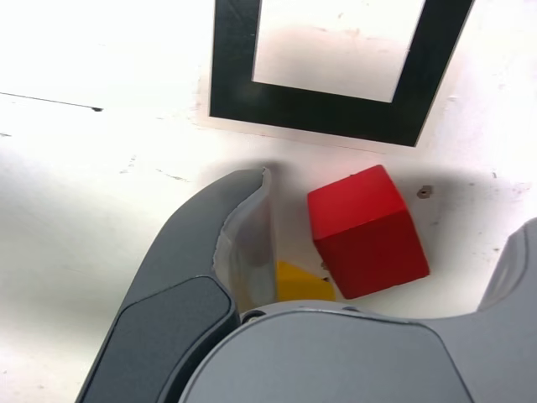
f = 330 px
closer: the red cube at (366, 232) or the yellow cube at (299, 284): the red cube
